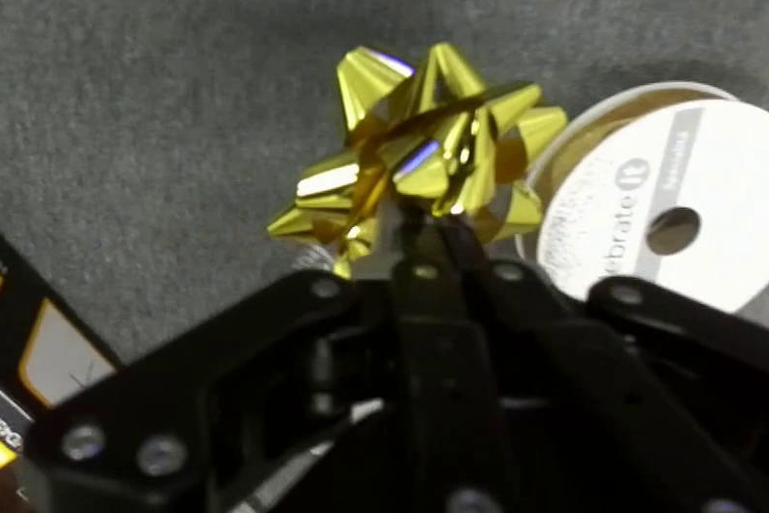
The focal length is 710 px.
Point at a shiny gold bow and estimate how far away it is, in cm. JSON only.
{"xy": [448, 143], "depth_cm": 15.4}
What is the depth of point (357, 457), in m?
0.086
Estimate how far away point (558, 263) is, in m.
0.254
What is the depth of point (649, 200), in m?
0.246
